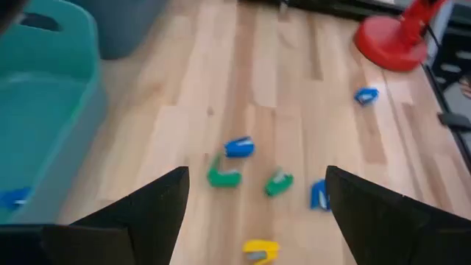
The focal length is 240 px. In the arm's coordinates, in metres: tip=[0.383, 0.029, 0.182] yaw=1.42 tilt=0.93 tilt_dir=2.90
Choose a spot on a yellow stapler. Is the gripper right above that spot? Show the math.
Yellow stapler: at (260, 249)
Going straight down, the gripper lands at: (224, 243)
Error right in the image ~ 0.039 m
Error up in the image ~ -0.007 m
Image right, in the arm's axes = (cos(yaw), sin(yaw)) = (cos(1.42), sin(1.42)) = (0.150, 0.989)
Image up, in the arm's axes = (-sin(yaw), cos(yaw)) = (-0.989, 0.150)
Move = error right * image right + error up * image up = 0.039 * (0.150, 0.989) + (-0.007) * (-0.989, 0.150) = (0.013, 0.038) m
New position = tip + move = (0.383, 0.029) + (0.013, 0.038) = (0.396, 0.067) m
Length of the move = sqrt(0.013**2 + 0.038**2) = 0.040 m
Lined up (within 0.02 m)? 0.040 >= 0.02, so no
